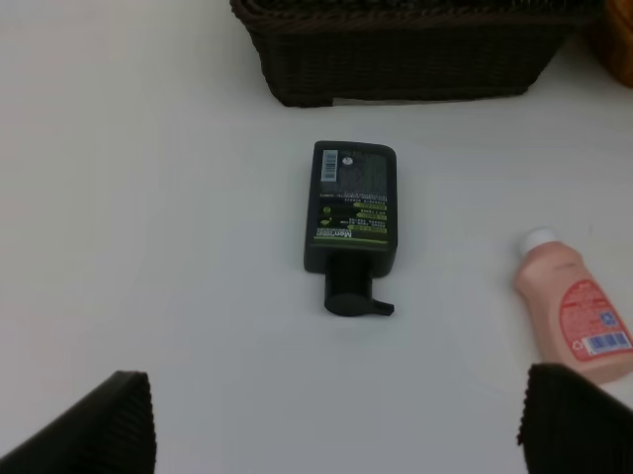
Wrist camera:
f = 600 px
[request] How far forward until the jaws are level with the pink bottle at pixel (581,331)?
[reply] That'd be 22.1 centimeters.
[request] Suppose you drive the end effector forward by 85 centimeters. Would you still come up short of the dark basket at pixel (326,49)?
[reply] no
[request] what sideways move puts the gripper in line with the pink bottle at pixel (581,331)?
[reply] For the pink bottle at pixel (581,331): 15.9 centimeters to the right.
